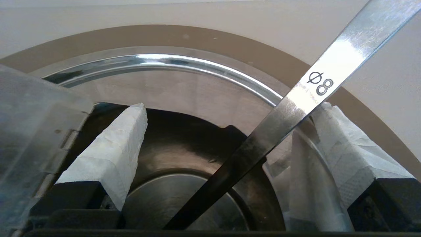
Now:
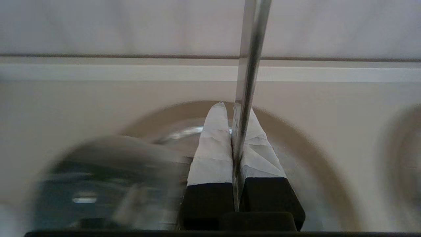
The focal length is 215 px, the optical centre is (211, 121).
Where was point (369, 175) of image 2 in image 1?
out of view
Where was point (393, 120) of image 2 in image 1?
out of view
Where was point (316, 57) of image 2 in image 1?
out of view
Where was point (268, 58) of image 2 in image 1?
out of view
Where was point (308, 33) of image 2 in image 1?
out of view
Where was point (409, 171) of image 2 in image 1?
out of view
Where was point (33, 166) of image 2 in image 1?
out of view
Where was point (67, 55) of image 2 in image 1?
out of view
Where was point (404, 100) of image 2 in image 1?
out of view
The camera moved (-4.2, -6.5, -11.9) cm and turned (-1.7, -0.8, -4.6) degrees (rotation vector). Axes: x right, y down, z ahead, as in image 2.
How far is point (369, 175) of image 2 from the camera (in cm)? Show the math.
Same point in image 1: out of view, so can't triangulate
Depth by eye ≈ 26.1 cm
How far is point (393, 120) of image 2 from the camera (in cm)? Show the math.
Same point in image 1: out of view, so can't triangulate
Depth by eye ≈ 30.2 cm
